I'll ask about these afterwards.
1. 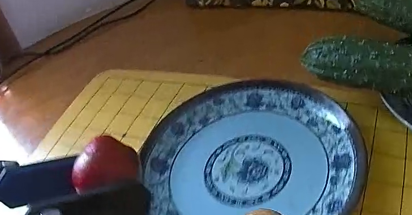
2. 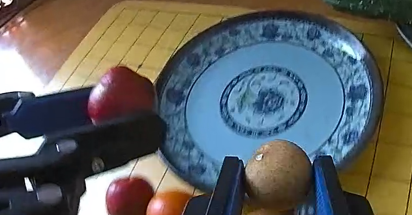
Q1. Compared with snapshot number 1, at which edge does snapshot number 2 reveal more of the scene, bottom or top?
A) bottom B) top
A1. A

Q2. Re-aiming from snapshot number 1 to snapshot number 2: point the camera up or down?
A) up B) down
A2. B

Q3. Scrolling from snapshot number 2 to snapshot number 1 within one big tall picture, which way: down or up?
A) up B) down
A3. A

